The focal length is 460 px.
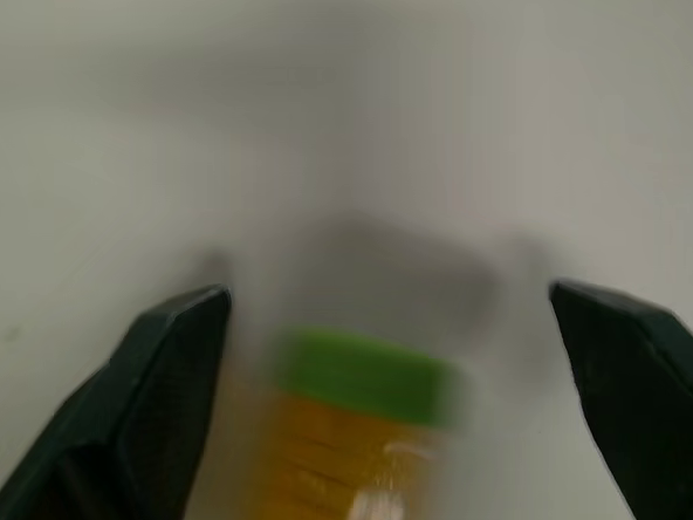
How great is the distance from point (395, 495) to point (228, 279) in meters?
0.061

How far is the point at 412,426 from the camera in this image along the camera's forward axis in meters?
0.091

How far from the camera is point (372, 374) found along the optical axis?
0.310 feet

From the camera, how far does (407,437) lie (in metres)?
0.091

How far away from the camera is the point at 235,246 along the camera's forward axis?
11.7cm

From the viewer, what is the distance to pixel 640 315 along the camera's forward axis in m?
0.072

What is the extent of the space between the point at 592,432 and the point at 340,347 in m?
0.050

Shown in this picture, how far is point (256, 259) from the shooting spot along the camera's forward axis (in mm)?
116

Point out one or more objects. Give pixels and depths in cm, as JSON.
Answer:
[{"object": "green cap", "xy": [372, 377], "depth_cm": 9.4}]

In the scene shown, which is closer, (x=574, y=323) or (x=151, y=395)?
(x=151, y=395)

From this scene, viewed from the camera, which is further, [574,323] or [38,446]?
[574,323]

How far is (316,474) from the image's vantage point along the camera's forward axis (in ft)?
0.292

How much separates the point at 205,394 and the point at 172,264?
43mm

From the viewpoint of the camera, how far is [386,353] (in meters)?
0.097

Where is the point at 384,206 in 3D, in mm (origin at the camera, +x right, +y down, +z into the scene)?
(10, -14, 123)

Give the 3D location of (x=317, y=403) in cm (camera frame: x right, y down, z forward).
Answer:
(-0.6, 2.9, 9.2)

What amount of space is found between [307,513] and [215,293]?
0.046 m
